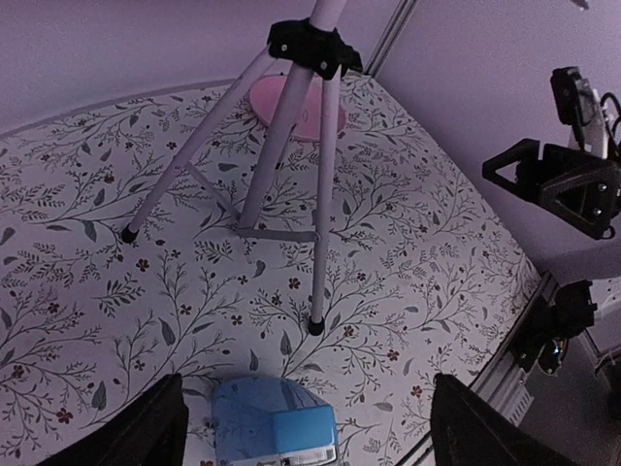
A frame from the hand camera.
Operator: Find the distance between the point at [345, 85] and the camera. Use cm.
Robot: Somewhere near 77.4 centimetres.
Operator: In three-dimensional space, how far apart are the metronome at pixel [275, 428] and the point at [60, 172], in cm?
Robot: Roughly 46.5 centimetres in a straight line.
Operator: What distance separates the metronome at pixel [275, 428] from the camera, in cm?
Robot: Estimated at 15.9 centimetres.
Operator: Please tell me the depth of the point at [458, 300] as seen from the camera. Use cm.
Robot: I'd say 51.3 centimetres.
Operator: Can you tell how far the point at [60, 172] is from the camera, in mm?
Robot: The depth is 394 millimetres.
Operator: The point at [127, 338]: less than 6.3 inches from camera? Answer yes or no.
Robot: No.
